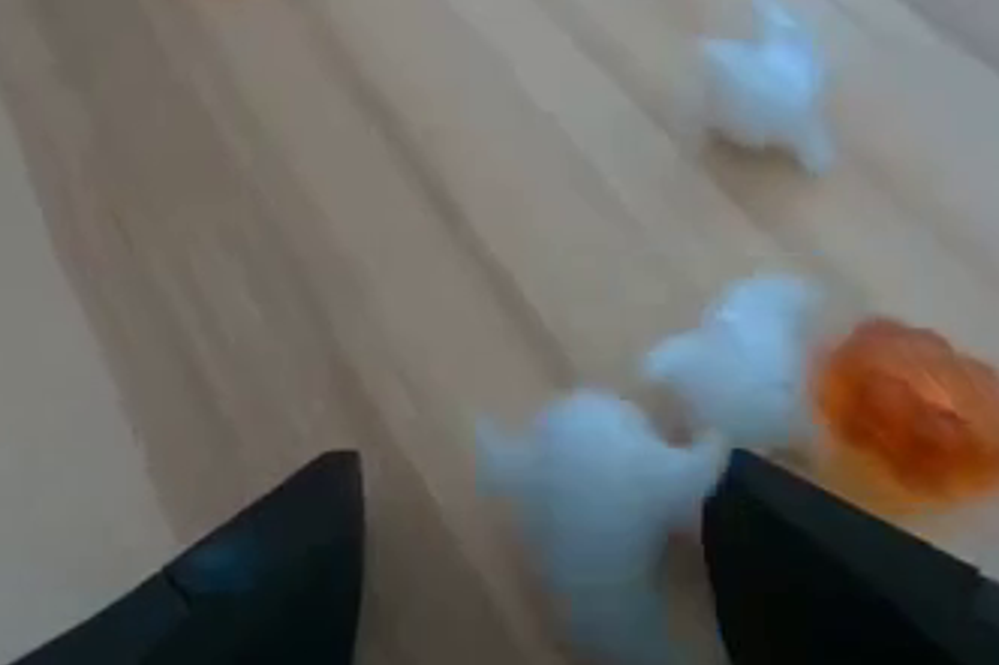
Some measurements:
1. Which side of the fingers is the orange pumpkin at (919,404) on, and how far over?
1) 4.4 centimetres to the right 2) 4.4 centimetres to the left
1
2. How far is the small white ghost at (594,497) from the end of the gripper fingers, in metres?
0.008 metres
